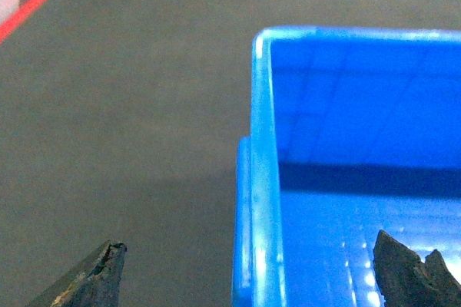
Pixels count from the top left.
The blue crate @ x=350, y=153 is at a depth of 35 centimetres.
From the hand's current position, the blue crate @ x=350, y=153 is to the right.
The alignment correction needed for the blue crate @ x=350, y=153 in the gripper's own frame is 14 centimetres right and 8 centimetres down.
